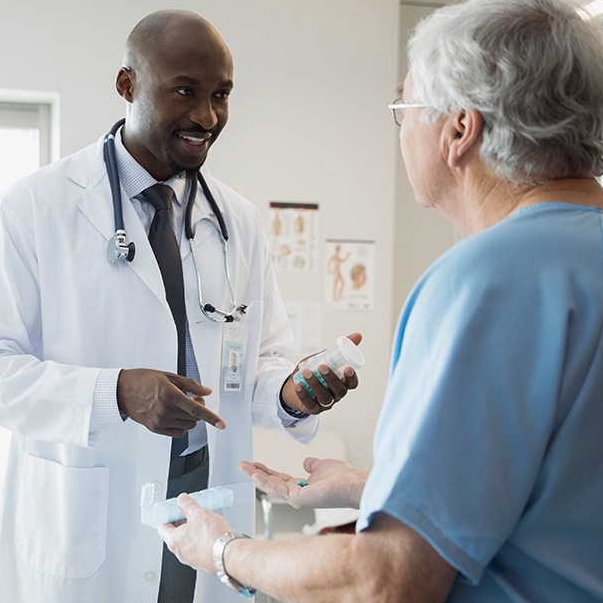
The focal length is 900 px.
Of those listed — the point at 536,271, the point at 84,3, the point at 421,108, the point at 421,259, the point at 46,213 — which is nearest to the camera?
the point at 536,271

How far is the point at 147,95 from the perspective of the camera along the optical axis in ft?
6.52

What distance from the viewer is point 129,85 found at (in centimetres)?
206

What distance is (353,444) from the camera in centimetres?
423

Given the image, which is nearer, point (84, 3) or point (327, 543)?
point (327, 543)

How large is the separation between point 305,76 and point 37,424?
2738mm

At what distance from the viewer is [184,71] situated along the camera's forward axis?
6.47 ft

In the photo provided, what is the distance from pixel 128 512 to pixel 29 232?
634mm

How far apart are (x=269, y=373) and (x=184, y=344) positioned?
0.25 meters

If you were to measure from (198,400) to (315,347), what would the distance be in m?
2.42

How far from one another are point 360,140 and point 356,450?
1.46 m

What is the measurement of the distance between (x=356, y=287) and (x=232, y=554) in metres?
3.13

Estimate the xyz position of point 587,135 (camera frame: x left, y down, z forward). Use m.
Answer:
(-0.34, -0.20, 1.09)

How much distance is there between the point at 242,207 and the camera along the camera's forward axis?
7.37 ft

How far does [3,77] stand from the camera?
3.78m

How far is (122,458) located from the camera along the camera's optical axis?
6.16 feet

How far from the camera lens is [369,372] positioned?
4.20 meters

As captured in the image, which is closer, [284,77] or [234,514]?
[234,514]

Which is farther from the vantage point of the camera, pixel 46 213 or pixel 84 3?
pixel 84 3

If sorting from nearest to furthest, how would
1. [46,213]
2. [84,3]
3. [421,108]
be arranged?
1. [421,108]
2. [46,213]
3. [84,3]

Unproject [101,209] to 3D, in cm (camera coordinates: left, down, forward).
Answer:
(44, -20, 197)

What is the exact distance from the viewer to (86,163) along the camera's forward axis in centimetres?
204

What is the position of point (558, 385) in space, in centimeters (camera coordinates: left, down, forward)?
(-26, 8, 90)
